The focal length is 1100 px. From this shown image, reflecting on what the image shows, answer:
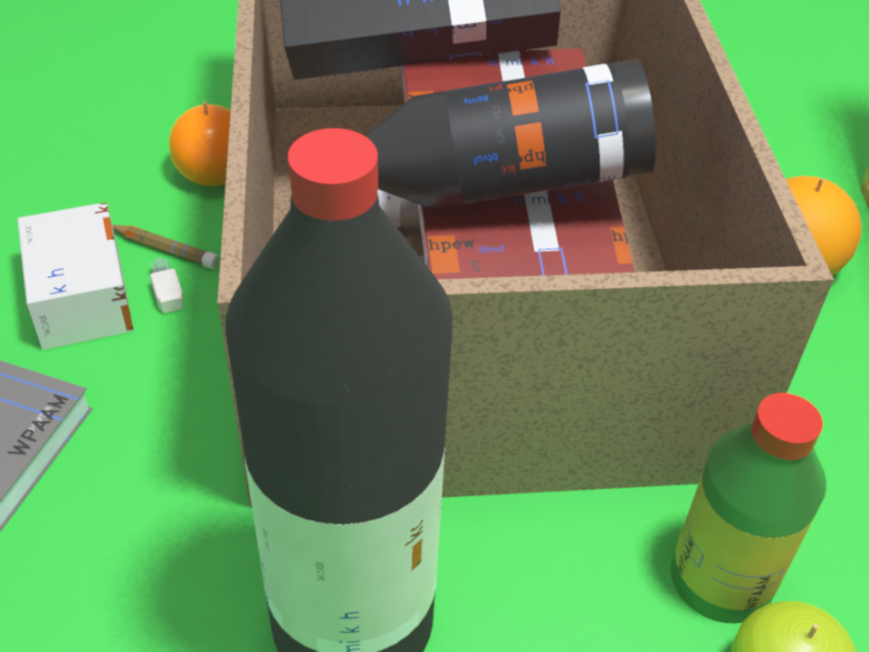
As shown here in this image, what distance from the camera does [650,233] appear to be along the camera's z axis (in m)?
0.813

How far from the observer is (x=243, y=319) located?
0.406 meters

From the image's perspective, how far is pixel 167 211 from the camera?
0.817 metres

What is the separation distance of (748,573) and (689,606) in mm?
55

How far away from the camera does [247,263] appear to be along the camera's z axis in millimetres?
570

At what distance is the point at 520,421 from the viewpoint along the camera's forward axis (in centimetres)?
60.3

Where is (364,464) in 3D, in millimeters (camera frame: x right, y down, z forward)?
(-27, 53, 424)

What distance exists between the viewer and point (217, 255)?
0.773 m

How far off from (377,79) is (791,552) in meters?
0.514

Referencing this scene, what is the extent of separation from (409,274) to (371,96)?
534 millimetres

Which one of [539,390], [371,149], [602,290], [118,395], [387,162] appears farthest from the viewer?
[118,395]

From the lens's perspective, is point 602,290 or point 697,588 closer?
point 602,290

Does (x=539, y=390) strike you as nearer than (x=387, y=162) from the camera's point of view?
Yes

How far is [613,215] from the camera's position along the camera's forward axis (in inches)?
27.10

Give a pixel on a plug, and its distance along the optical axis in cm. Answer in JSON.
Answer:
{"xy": [166, 286], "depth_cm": 74.3}

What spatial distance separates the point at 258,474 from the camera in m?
0.454

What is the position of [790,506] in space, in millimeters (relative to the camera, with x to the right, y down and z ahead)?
(170, 86, 525)

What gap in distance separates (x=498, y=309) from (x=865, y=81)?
589 mm
